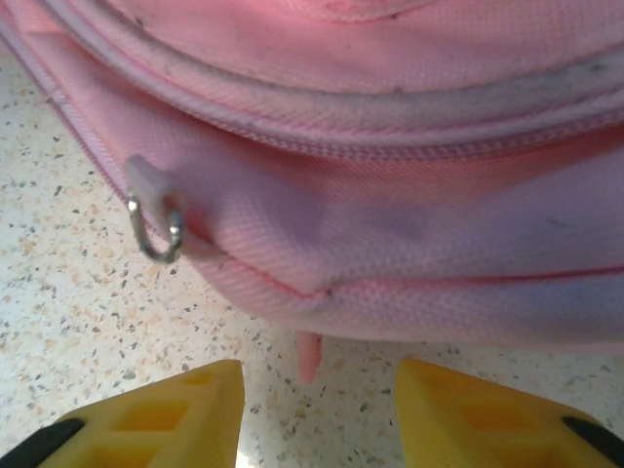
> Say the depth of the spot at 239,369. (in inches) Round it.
around 3 inches
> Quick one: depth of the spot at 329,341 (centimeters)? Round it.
around 12 centimeters
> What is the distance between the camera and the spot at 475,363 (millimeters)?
around 111 millimeters
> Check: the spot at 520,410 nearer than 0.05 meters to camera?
no
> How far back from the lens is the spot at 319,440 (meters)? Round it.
around 0.11 meters
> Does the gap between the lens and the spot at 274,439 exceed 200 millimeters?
no
